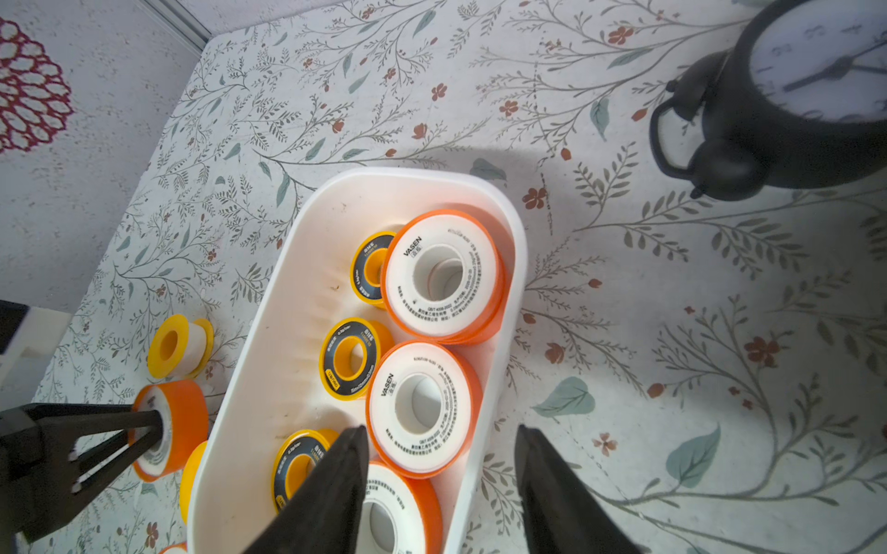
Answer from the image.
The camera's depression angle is 62°.
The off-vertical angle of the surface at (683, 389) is 90°.
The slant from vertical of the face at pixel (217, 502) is 12°.
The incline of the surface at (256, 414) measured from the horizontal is 82°.
